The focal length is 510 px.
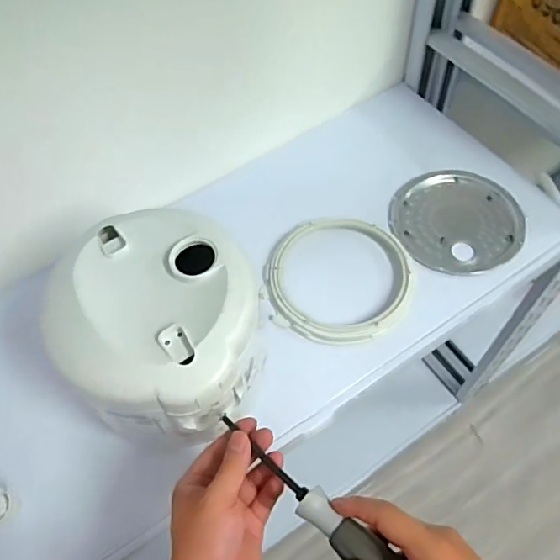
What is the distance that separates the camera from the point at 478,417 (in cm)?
156.0

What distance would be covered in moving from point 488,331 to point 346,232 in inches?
33.64

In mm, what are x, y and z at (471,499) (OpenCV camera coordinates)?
(552, 632, 1476)

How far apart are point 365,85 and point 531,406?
116.4cm

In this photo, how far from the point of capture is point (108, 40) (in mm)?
802

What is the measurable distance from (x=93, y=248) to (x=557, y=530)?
1554mm

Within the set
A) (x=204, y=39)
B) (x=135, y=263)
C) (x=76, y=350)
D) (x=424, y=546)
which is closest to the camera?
(x=424, y=546)

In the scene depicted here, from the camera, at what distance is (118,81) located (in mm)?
830

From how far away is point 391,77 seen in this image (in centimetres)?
91.2

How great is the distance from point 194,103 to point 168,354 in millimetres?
569

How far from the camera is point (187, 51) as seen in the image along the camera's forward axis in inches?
32.92

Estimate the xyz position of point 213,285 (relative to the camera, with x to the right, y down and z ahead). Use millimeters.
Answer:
(-61, 5, 475)

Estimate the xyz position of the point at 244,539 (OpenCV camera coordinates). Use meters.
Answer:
(-0.029, 0.207, 0.408)

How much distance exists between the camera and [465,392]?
1.436m

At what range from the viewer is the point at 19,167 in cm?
82.8

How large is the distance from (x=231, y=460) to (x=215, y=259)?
18.3 cm

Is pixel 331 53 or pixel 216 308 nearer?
pixel 216 308

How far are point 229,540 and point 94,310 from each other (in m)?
0.225

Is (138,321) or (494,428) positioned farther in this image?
(494,428)

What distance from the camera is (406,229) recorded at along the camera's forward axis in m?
0.747

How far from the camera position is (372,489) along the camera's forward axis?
5.177 ft

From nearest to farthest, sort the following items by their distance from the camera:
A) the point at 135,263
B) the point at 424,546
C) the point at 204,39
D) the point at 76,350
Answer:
the point at 424,546 < the point at 76,350 < the point at 135,263 < the point at 204,39

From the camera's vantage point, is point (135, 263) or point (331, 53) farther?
point (331, 53)
